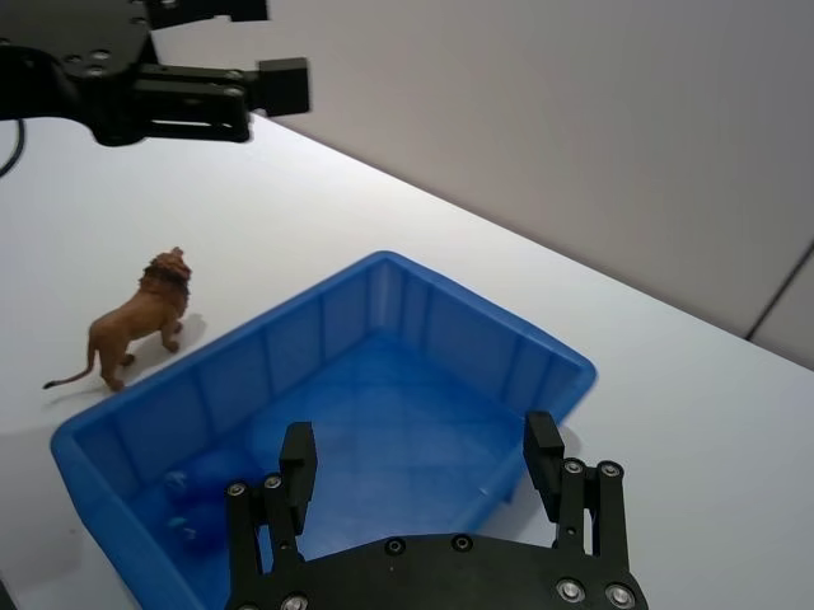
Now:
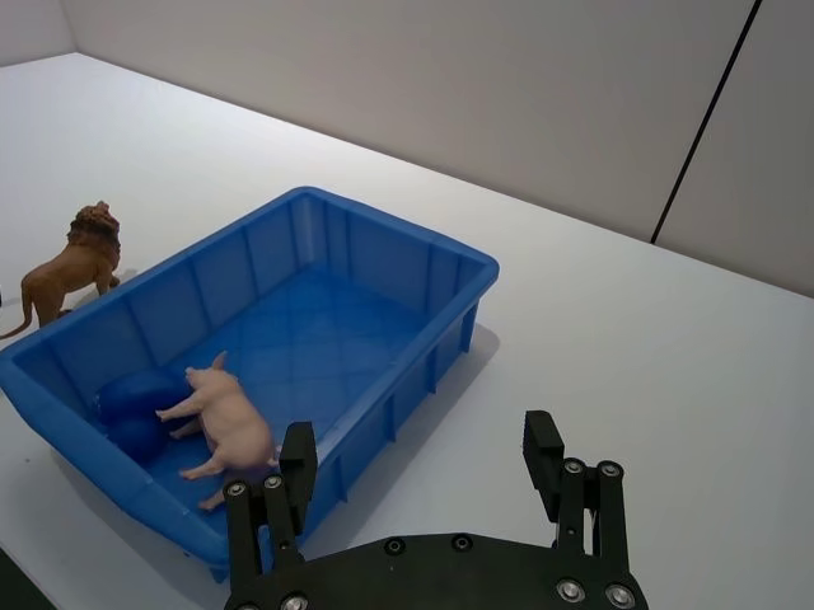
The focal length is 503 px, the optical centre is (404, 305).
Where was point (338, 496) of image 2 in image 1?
out of view
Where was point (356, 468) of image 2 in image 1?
hidden
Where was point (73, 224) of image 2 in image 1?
[147, 270]
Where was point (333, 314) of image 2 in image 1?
[402, 391]
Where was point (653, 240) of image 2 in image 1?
[750, 336]
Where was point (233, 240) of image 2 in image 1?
[308, 307]
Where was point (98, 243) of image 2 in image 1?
[169, 292]
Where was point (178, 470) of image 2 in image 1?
hidden
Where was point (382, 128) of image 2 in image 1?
[460, 181]
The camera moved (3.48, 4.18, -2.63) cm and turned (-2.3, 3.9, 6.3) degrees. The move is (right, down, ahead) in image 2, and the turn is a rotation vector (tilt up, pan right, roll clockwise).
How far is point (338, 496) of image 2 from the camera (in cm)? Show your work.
Match in image 1: out of view, so can't triangulate
Depth by eye ≈ 27.3 cm
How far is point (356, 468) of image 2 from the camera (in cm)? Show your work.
Match in image 1: hidden, so can't triangulate
Depth by eye ≈ 27.9 cm
